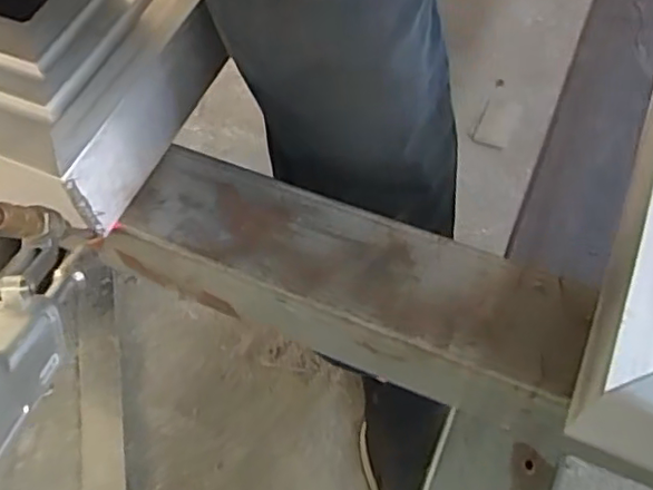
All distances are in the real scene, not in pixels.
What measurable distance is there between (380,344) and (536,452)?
13.7 cm

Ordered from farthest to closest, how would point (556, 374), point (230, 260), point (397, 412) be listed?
point (397, 412) → point (230, 260) → point (556, 374)

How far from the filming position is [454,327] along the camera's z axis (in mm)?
408

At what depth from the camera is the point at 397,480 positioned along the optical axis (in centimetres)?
72.0

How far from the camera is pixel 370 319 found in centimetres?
40.3

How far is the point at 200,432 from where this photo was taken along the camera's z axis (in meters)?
0.808

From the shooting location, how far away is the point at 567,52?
1.117 m

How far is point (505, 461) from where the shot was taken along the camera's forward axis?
43.8cm

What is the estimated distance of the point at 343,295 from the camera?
0.414 metres

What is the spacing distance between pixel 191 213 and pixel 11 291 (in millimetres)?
160

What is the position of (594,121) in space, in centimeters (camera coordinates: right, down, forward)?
(23.4, -10.8, 58.2)

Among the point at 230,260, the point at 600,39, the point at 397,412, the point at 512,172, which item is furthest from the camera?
the point at 512,172

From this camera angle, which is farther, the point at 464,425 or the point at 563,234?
the point at 563,234

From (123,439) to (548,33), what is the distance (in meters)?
0.936

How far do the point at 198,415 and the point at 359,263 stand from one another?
475 mm

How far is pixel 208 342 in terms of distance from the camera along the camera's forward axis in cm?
86.3

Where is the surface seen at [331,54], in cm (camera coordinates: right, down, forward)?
(0.3, -10.9, 38.1)

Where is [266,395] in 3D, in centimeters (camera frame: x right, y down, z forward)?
(-7.4, 18.7, 82.4)

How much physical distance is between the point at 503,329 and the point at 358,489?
43.0cm

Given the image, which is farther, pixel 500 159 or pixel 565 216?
pixel 500 159

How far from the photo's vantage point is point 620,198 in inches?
21.38

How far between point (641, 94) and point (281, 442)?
1.767 ft

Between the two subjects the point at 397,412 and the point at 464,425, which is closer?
the point at 464,425
